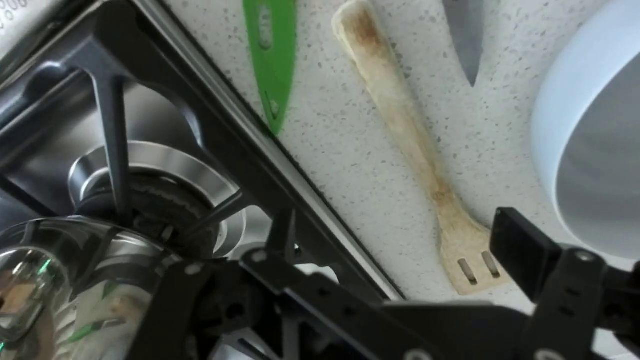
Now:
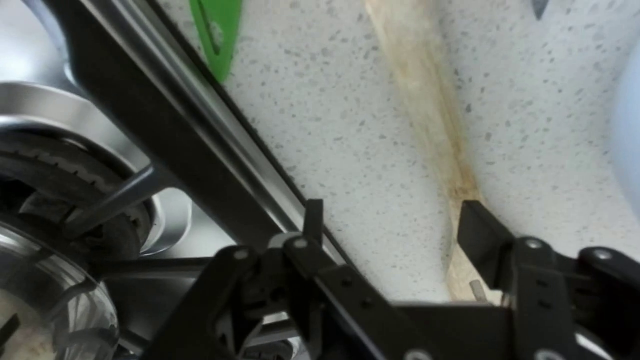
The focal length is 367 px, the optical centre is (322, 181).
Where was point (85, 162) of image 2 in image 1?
[177, 192]
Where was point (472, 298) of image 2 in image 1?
[462, 274]
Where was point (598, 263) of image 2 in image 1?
on the gripper
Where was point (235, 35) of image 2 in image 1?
[285, 107]
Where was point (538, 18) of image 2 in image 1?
[472, 85]
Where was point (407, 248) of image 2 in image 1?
[409, 238]
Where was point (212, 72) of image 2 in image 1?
[270, 129]
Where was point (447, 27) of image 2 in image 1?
[418, 93]
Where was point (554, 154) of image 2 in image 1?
[502, 165]
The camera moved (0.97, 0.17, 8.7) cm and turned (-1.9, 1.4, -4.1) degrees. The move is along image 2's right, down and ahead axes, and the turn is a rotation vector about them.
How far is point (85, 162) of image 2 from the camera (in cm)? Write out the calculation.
Same point in image 1: (177, 192)
Lens distortion: small
With the camera's turn undone = (177, 192) rotated by (1.9, -1.4, 4.1) degrees = (167, 169)
Disparity in x = 167 − 85 = 82 px
Pixels from centre = 167 − 322 = -155 px
Depth = (focal length × move right − pixels from centre × move ahead) ÷ disparity = (367 × 0.97 − (-155) × 8.7) ÷ 82 = (355.99 − (-1348.5)) ÷ 82 = 1704.49 ÷ 82 = 20.8 cm
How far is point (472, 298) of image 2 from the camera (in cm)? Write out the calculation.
Same point in image 1: (462, 274)
Lens distortion: small
With the camera's turn undone = (462, 274) rotated by (1.9, -1.4, 4.1) degrees = (444, 270)
Disparity in x = 444 − 472 = -28 px
Pixels from centre = 444 − 322 = 122 px
Depth = (focal length × move right − pixels from centre × move ahead) ÷ disparity = (367 × 0.97 − 122 × 8.7) ÷ (-28) = (355.99 − 1061.4) ÷ (-28) = -705.41 ÷ (-28) = 25.2 cm
